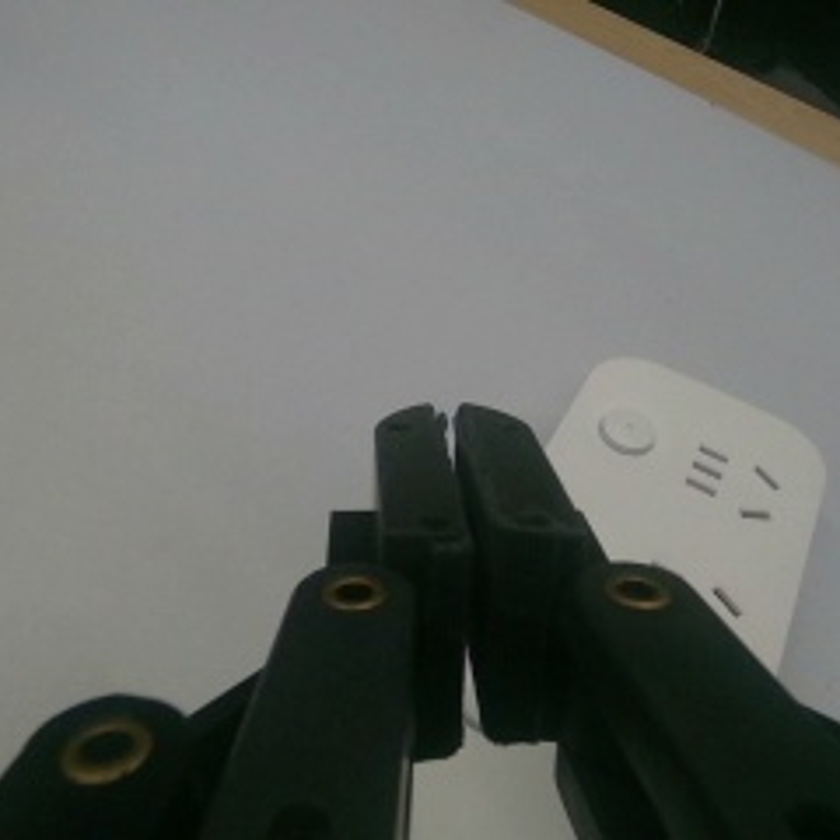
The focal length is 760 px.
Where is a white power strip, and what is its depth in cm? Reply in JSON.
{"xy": [691, 474], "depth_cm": 19.9}
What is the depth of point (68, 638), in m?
0.185
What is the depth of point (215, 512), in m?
0.212
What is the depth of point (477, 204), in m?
0.327
